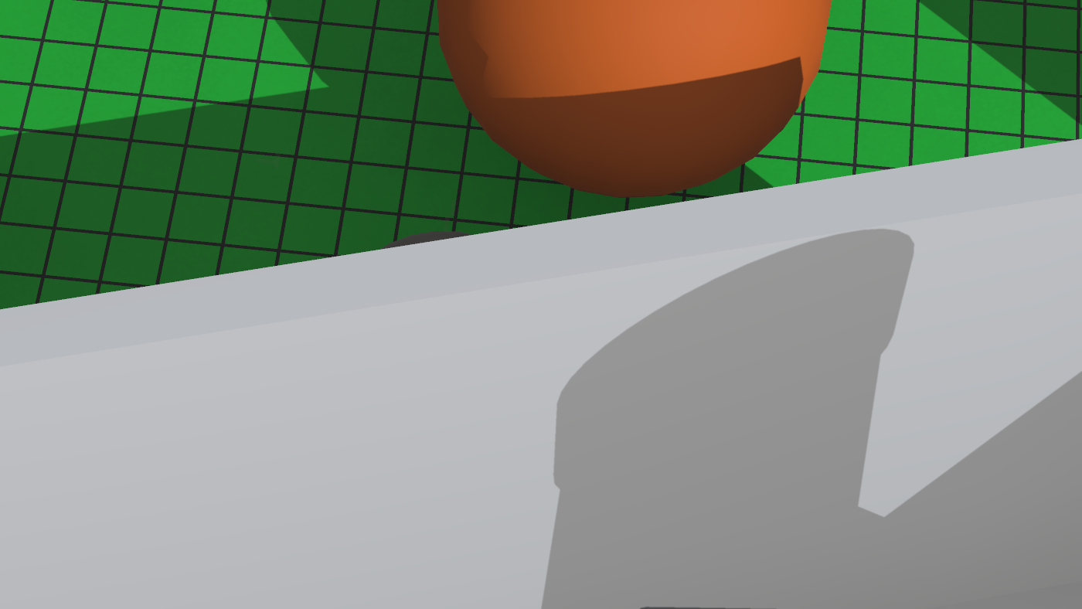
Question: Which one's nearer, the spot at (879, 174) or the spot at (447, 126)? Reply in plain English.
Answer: The spot at (879, 174), I think.

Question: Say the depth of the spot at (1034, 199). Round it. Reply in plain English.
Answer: The camera is 33 cm from the spot at (1034, 199).

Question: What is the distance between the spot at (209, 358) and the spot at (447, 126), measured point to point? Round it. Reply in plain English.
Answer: Looks like 16 cm.

